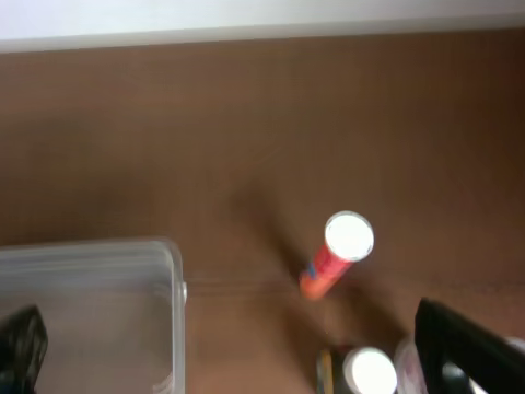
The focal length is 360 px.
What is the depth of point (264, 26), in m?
0.580
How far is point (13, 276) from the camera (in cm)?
34.0
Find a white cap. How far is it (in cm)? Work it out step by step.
Location: (348, 229)
Opposite edges: (349, 211), (349, 261)
Size in pixels = 261 − 211 = 50 px
Real size ≈ 3.6 cm
Depth = focal length × real size ÷ size in pixels = 360 × 3.6 ÷ 50 = 25.9 cm
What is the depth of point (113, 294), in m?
0.378
